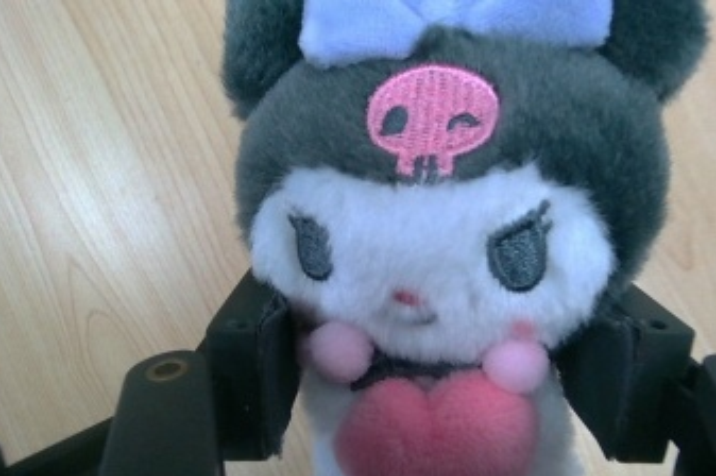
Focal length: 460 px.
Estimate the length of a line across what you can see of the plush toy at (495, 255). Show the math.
Physical size ≈ 6.5 cm
Edge pixels: (253, 255), (644, 255)
Apparent size = 644 - 253 = 391 px
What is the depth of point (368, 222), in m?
0.07
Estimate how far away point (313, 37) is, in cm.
6.8
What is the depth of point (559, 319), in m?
0.07
